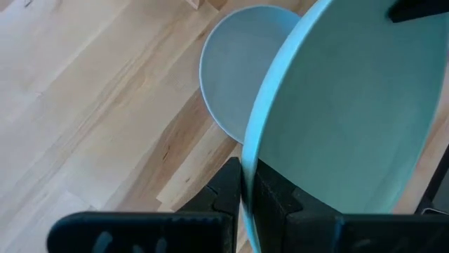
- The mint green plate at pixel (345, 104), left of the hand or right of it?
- Should be right.
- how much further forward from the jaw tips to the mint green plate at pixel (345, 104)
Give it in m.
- Around 0.052 m forward.
